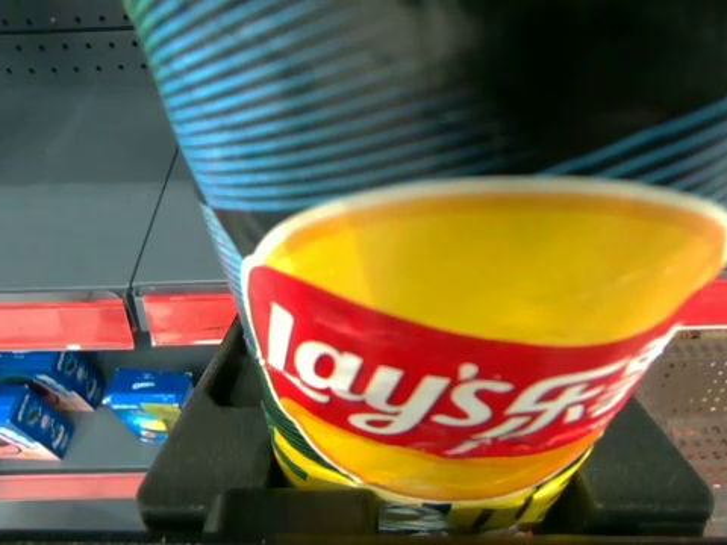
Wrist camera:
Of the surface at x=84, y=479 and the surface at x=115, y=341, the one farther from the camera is the surface at x=84, y=479.
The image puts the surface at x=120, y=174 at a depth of eighteen inches.
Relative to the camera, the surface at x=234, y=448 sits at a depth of three inches.
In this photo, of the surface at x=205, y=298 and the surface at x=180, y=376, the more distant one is the surface at x=180, y=376.
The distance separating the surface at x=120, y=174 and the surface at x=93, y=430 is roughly nineteen inches.
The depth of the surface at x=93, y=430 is thirty inches.
